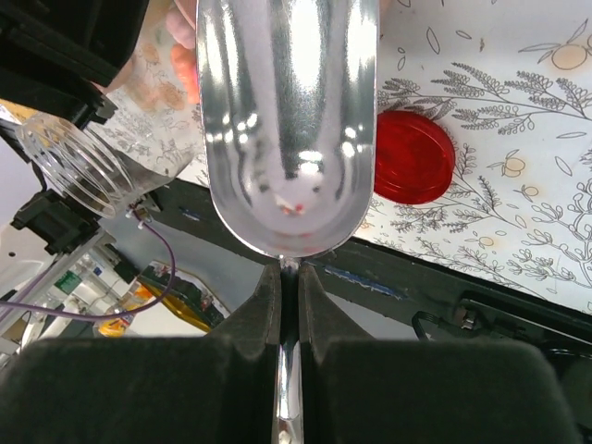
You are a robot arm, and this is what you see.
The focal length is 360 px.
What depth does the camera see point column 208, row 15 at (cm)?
11.2
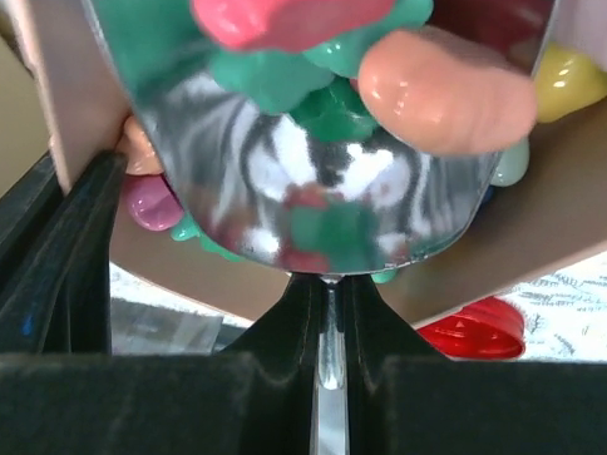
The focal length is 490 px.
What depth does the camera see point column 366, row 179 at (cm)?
9.4
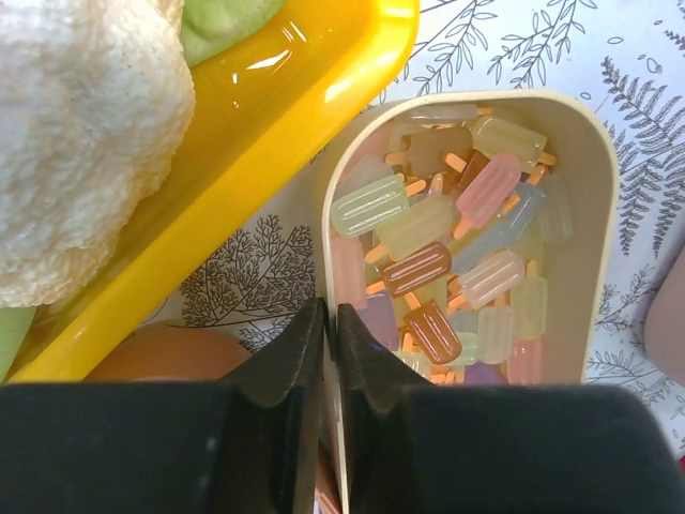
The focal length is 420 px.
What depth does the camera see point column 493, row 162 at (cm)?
15.2
